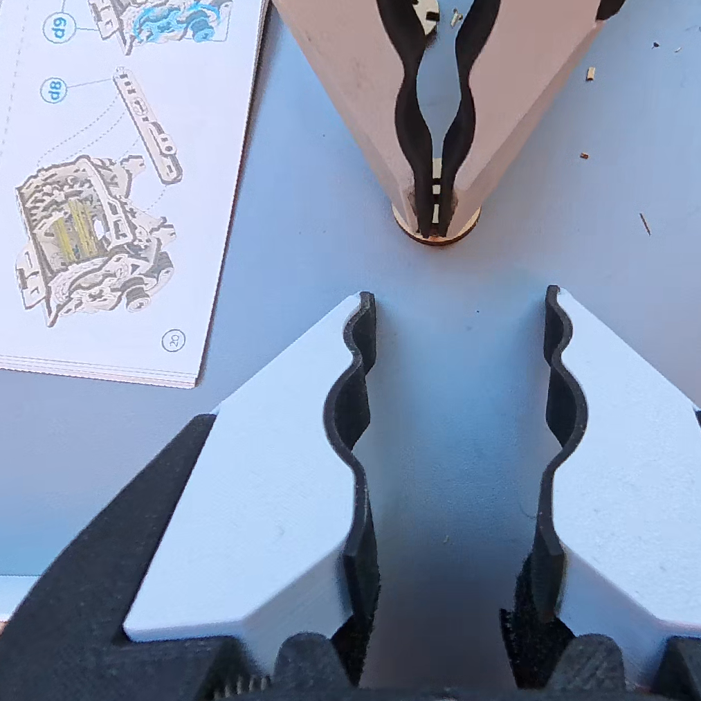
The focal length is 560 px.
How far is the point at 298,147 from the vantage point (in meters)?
0.174

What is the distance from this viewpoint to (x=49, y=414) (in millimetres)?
170

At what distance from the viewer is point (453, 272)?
15.6 centimetres

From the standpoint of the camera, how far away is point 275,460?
3.50 inches

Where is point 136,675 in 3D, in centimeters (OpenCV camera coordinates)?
(-2.1, 3.4, 6.5)

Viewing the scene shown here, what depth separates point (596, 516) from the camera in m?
0.070

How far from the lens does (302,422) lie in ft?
0.313

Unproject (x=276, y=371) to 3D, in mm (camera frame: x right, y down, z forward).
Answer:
(-12, 4, 108)

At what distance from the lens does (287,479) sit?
8.5 cm

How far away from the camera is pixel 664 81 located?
15.5 cm

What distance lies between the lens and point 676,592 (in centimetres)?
5.9

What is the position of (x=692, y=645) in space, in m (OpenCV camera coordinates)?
(0.037, 0.032, 0.055)
